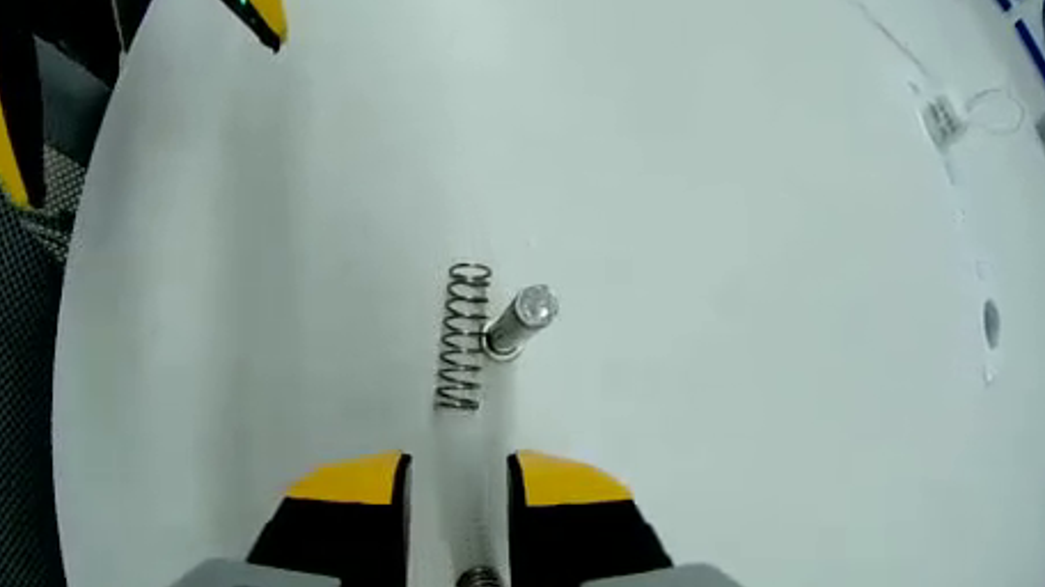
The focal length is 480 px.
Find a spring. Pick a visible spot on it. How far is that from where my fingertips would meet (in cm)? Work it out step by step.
Where the fingertips would meet: pixel (474, 445), depth ≈ 12.5 cm
Spring: pixel (468, 280), depth ≈ 18.0 cm
Forward = object depth - fingertip depth = 18.0 - 12.5 = 5.5 cm
Right of the fingertips ≈ -0.1 cm
Down from the fingertips ≈ -4.1 cm
Total distance = sqrt(forward^2 + right^2 + down^2) = sqrt(5.5^2 + (-0.1)^2 + (-4.1)^2) = 6.9 cm
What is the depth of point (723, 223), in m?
0.200
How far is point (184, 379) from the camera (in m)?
0.159
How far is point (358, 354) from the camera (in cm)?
16.9
